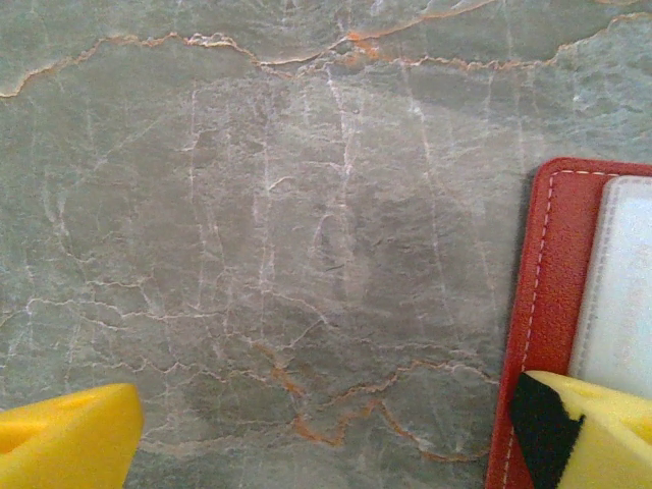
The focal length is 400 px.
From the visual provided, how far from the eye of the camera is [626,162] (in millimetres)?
91

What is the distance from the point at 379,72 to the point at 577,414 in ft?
0.282

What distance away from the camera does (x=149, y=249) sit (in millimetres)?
115

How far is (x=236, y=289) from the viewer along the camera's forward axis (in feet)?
0.360

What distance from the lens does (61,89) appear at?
120 mm

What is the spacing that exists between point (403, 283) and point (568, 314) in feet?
0.127

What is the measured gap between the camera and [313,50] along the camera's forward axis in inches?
4.13

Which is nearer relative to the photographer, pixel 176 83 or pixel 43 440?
pixel 43 440

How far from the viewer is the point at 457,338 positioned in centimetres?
9.9

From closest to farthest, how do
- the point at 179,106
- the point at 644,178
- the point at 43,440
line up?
the point at 43,440 → the point at 644,178 → the point at 179,106

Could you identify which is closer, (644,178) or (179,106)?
(644,178)

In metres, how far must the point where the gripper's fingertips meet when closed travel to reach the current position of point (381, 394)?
0.017

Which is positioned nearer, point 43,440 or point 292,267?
point 43,440

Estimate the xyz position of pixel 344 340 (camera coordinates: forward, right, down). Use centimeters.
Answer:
(10.4, 0.6, 2.5)

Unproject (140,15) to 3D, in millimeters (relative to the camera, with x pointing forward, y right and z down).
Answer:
(115, -52, -66)

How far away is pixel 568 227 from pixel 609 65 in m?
0.038

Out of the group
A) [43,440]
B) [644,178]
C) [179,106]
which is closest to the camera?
[43,440]

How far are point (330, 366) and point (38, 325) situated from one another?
9.2 centimetres

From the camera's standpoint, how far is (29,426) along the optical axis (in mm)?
71

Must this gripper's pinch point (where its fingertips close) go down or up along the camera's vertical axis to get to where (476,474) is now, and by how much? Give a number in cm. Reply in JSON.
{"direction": "down", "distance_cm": 2.2}

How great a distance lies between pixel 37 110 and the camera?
12.2cm

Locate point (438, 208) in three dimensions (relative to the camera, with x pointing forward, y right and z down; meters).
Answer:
(0.099, 0.029, -0.009)

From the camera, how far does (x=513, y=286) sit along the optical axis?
0.096 metres

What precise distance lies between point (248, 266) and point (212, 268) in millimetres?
11

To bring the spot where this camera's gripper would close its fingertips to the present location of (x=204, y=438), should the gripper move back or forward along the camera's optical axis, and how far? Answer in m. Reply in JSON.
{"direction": "forward", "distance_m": 0.019}

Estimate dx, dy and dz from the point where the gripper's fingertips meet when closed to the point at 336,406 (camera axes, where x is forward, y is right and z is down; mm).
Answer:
(11, 3, 8)
